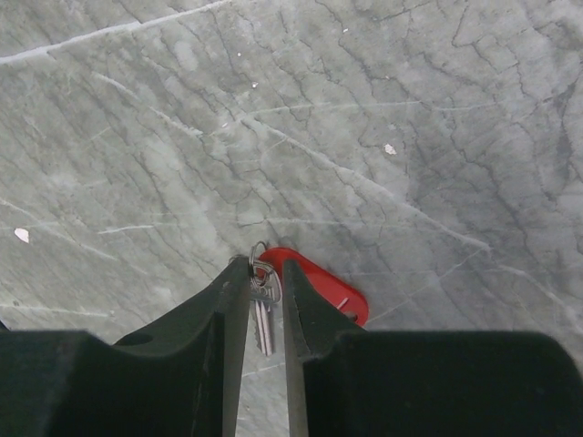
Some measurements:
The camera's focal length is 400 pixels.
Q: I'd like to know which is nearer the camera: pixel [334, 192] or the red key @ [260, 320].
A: pixel [334, 192]
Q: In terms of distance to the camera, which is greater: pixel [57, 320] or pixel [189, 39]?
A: pixel [57, 320]
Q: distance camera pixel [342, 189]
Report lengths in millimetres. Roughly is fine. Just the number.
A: 137
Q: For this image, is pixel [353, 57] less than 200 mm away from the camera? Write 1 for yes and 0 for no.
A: 1
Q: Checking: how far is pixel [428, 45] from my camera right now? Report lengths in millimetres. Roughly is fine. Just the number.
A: 111
